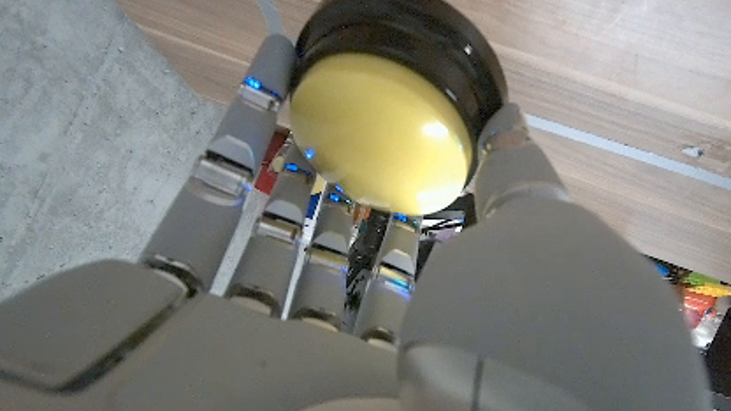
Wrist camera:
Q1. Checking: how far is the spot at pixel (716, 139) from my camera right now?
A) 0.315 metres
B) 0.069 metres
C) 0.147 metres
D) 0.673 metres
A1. A)

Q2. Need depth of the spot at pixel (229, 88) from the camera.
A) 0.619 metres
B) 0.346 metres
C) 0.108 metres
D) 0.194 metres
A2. A)

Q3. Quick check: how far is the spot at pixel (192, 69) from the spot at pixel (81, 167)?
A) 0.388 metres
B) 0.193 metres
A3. B)

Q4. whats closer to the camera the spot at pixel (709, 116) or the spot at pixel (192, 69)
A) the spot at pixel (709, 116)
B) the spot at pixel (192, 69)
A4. A)

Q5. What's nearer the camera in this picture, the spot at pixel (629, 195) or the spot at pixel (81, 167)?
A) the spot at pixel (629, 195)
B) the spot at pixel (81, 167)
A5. A)

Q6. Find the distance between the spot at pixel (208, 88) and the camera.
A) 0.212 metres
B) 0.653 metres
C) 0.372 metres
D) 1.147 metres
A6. B)

